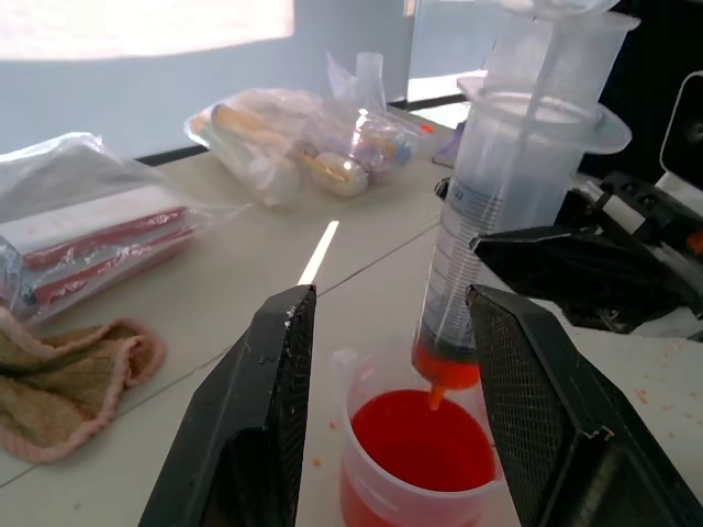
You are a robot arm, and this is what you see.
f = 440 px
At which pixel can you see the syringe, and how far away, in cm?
[516, 197], 15.7 cm
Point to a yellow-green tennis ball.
no yellow-green tennis ball visible
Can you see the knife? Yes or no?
no
